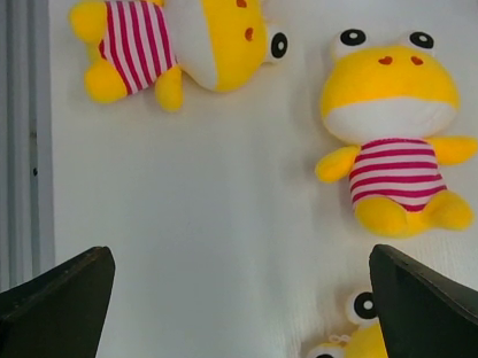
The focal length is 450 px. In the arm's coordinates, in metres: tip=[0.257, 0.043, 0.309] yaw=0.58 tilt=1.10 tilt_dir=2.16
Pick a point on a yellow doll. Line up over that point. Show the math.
Yellow doll: pixel (203, 30)
Where the gripper would land: (251, 288)
Error right in the image ≈ -0.040 m
Error up in the image ≈ 0.225 m
Image right, in the arm's axes = (cos(yaw), sin(yaw)) = (cos(0.58), sin(0.58)) = (0.836, 0.548)
Image up, in the arm's axes = (-sin(yaw), cos(yaw)) = (-0.548, 0.836)
Move = error right * image right + error up * image up = -0.040 * (0.836, 0.548) + 0.225 * (-0.548, 0.836) = (-0.157, 0.166) m
Goal = tip + move = (0.257, 0.043) + (-0.157, 0.166) = (0.100, 0.209) m
Length of the move = sqrt((-0.157)^2 + 0.166^2) = 0.228 m
Lined up already (within 0.02 m)? 0.228 >= 0.02, so no
